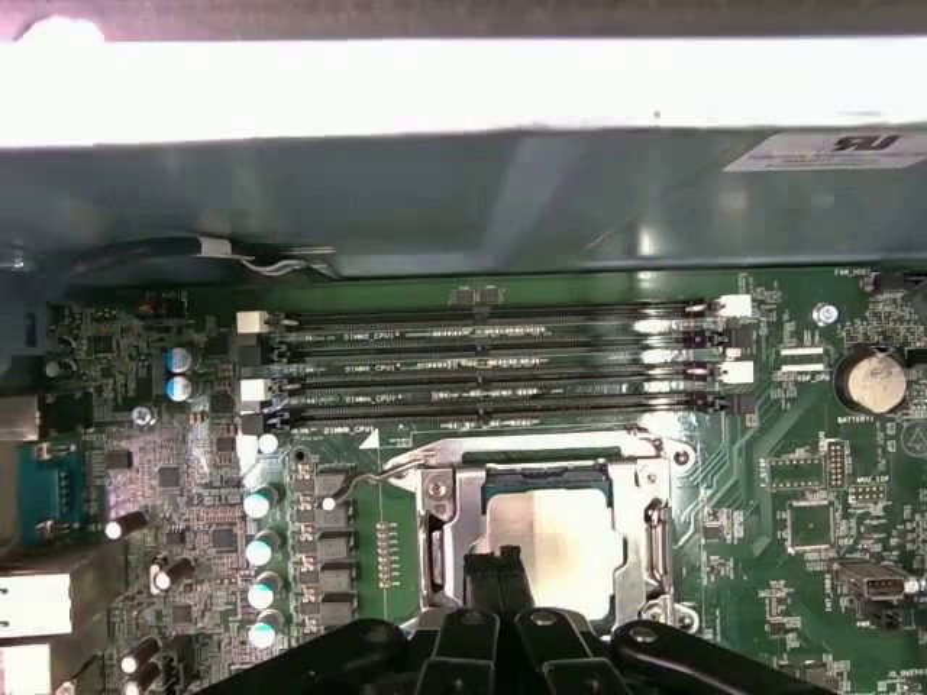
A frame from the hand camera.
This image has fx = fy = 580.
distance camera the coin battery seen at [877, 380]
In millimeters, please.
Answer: That's 190mm.
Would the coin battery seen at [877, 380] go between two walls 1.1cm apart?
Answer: No
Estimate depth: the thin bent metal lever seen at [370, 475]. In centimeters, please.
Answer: The camera is 18.8cm from the thin bent metal lever seen at [370, 475].
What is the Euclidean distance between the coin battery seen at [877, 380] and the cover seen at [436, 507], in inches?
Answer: The distance is about 6.0in.
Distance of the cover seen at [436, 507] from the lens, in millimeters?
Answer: Depth: 186mm.
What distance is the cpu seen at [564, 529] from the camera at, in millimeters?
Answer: Looks like 183mm.
